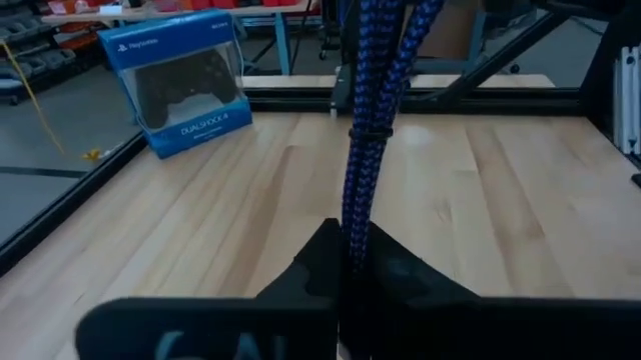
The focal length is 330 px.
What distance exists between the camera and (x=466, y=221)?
0.37 m

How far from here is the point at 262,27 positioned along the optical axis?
358.2 cm

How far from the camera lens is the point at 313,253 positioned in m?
0.08

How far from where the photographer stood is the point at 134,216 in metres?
0.41

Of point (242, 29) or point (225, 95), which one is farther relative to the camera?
point (242, 29)

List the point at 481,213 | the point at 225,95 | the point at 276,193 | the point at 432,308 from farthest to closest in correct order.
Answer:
the point at 225,95 > the point at 276,193 > the point at 481,213 > the point at 432,308

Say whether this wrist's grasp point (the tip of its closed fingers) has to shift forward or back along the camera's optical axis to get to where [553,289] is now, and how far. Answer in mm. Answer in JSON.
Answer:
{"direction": "forward", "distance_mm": 183}

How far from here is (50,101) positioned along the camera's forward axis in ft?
10.32

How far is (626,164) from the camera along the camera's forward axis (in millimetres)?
426

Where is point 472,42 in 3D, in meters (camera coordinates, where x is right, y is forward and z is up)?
(1.018, 2.192, 0.962)

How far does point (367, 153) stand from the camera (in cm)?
8.2

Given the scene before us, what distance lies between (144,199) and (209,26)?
0.27 meters

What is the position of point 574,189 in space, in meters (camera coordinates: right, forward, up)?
(0.309, 0.394, -0.008)

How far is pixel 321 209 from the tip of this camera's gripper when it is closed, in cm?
28.9

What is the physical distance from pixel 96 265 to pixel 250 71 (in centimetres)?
292.9

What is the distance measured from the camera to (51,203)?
0.42 metres

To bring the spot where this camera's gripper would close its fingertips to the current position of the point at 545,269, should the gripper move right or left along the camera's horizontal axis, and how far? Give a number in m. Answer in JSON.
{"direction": "right", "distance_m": 0.205}

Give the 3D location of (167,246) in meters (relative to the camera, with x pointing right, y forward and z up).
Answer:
(-0.177, 0.367, -0.072)

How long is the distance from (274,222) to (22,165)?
9.039 ft

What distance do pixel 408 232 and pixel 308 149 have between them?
219mm

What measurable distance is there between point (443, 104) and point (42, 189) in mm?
2433

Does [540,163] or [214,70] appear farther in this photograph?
[214,70]

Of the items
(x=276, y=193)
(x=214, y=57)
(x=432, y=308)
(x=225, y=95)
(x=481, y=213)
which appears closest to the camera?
(x=432, y=308)

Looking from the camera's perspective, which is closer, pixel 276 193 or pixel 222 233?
pixel 222 233

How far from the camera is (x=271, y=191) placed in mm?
431

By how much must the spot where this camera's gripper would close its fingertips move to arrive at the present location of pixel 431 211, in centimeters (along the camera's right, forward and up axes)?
(11.7, 27.2, -1.4)

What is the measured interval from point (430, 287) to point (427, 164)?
41.5cm
